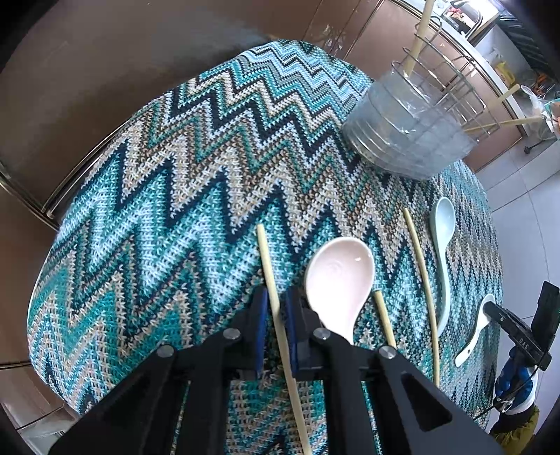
**Question:** Where in the image do you see a pale blue spoon, and how far from the camera (in cm)? Write "unknown" for anything that's not in the picture.
**Answer:** (442,245), 18.1cm

**Question:** Depth of the zigzag cloth at (168,196) from the viewer? Write "unknown" for anything that's not in the picture.
**Answer:** 12.3cm

**Question:** Point (347,108) or point (163,143): which one is nearer the camera?
**Answer:** Point (163,143)

**Question:** Does this frame include the pink spoon? Answer yes or no.
**Answer:** Yes

